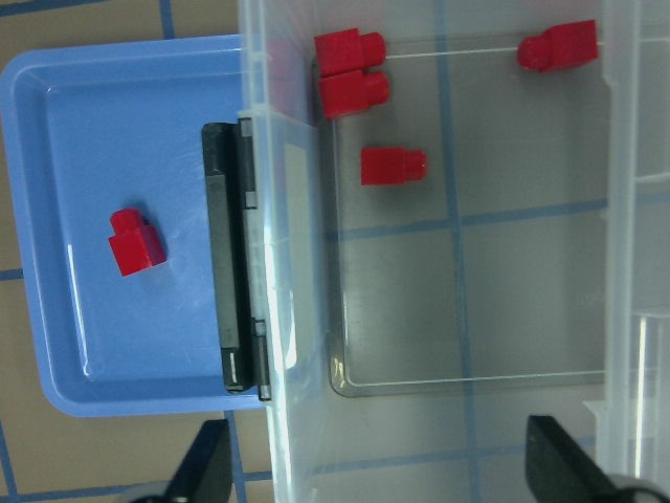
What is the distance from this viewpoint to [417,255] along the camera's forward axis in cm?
45.2

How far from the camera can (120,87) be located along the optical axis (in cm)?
43.3

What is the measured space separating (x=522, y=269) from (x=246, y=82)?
307 millimetres

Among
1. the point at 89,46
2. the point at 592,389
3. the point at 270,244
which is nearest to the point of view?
the point at 270,244

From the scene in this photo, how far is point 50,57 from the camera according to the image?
0.41 m

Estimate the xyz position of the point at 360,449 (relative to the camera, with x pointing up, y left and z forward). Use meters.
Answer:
(-0.195, -0.023, 0.483)

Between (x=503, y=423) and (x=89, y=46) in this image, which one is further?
(x=503, y=423)

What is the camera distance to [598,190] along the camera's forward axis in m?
0.44

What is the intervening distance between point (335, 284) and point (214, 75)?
217 mm

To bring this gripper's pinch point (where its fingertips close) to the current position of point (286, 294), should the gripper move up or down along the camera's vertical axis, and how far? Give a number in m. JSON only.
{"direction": "up", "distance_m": 0.031}

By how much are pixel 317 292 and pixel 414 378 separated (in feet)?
0.45

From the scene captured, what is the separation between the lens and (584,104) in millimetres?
427

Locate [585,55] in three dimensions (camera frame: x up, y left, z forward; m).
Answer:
(0.161, -0.201, 0.393)

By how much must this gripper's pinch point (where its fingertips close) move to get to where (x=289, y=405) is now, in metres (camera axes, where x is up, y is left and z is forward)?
(-0.039, 0.043, 0.150)

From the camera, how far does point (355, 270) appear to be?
0.46m

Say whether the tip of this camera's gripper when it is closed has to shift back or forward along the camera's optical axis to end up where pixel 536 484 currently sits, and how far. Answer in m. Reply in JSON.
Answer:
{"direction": "back", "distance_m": 0.022}

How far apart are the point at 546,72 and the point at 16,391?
0.58m

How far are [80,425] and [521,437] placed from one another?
44.0 cm

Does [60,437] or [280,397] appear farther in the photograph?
[60,437]

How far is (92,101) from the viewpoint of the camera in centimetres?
43.5

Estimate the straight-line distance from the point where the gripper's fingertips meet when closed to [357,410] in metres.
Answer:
0.33

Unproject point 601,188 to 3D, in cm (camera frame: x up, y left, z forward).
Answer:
(5.9, -23.9, 43.9)

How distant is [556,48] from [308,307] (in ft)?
0.95

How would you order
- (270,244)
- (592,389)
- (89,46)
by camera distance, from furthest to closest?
(592,389) → (89,46) → (270,244)

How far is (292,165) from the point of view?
1.051 ft

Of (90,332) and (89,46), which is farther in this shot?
(90,332)

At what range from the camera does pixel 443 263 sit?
45.3 centimetres
